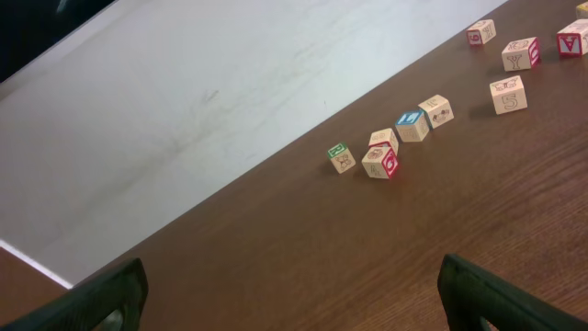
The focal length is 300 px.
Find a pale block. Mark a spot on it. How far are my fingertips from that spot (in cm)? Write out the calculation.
Where the fingertips would meet: at (291, 271), depth ~ 9.5 cm
Pale block: at (507, 90), depth ~ 33.9 cm
Ahead = object depth - fingertip depth = 33.9 - 9.5 = 24.4 cm
Right of the fingertips ~ 24.5 cm
Down from the fingertips ~ -12.1 cm
Straight-line distance = sqrt(ahead**2 + right**2 + down**2) = sqrt(24.4**2 + 24.5**2 + (-12.1)**2) = 36.6 cm
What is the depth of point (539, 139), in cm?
30.1
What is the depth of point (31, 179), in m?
0.56
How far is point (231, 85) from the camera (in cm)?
56.5
